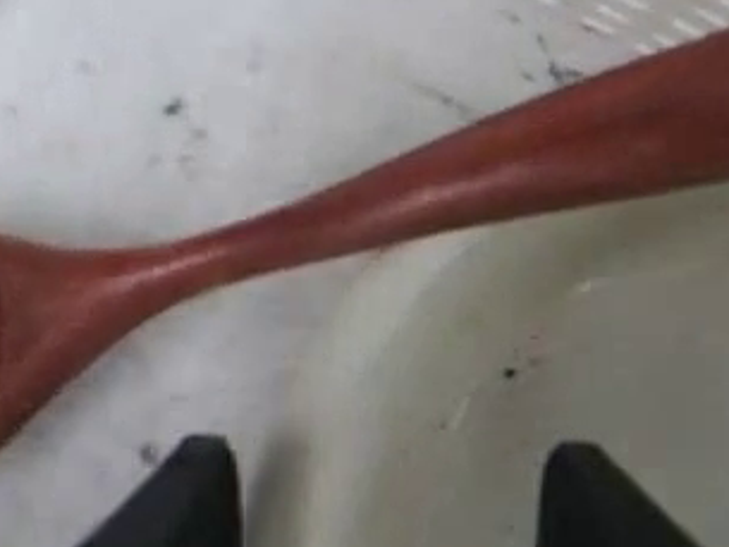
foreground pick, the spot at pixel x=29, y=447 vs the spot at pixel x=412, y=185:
The spot at pixel x=412, y=185.
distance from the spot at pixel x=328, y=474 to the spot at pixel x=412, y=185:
0.035 m.
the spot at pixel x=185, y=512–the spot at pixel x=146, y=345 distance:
0.087 m.
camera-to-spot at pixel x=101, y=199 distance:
0.181 m.
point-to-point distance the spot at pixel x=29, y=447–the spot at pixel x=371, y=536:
0.056 m.
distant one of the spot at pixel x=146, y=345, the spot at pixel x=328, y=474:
The spot at pixel x=146, y=345.
